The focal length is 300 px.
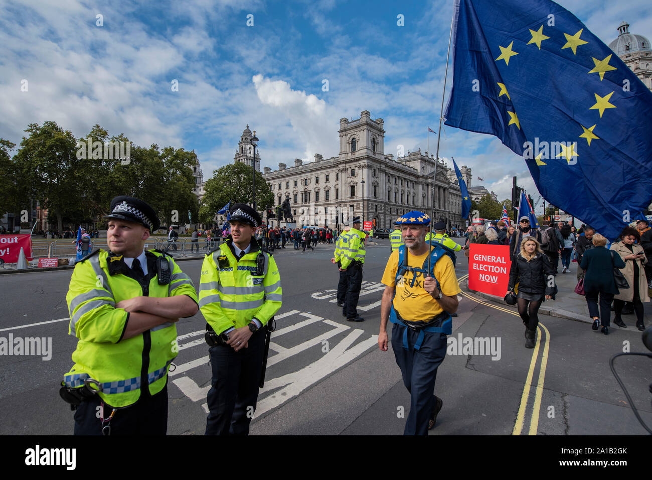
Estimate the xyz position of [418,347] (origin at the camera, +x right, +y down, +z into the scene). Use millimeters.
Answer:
(786, 919, 2572)

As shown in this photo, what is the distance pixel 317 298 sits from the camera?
25.9ft

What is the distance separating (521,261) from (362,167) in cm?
6461

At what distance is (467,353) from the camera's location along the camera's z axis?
15.0 ft

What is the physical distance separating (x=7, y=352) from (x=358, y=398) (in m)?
5.06

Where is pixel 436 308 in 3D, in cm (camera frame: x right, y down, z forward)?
(96, 59, 260)

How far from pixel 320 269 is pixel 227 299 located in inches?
437

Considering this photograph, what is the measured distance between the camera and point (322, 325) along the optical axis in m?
5.83

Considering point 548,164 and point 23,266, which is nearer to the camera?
point 548,164

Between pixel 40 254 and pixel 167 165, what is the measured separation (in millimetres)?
34867

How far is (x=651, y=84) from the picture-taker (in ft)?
138

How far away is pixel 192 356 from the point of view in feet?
14.2

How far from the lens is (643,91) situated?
3293 millimetres

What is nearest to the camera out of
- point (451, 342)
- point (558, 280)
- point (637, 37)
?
point (451, 342)

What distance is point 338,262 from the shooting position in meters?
7.33

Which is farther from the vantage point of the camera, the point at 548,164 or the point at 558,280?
the point at 558,280

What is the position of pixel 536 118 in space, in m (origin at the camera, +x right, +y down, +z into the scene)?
(2.57, -1.49, 3.68)

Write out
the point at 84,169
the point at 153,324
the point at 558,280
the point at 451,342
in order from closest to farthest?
the point at 153,324 < the point at 451,342 < the point at 558,280 < the point at 84,169

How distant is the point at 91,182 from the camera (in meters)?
37.4

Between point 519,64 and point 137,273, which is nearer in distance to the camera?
point 137,273

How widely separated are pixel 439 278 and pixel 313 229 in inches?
1339

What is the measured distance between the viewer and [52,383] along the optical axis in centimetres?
350

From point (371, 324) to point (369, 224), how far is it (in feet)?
78.4
